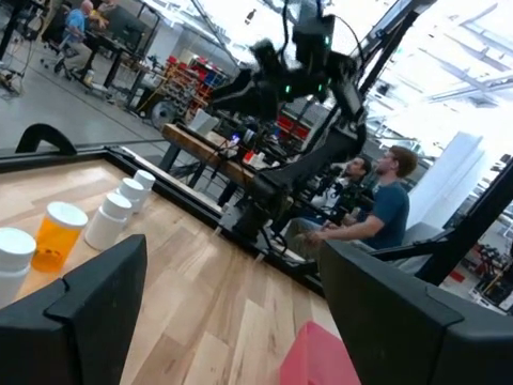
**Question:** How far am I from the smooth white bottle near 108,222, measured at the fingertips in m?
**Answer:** Around 0.370 metres, I'd say.

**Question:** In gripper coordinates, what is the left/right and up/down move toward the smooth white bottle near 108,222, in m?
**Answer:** Move the gripper 0.139 metres left and 0.133 metres down.

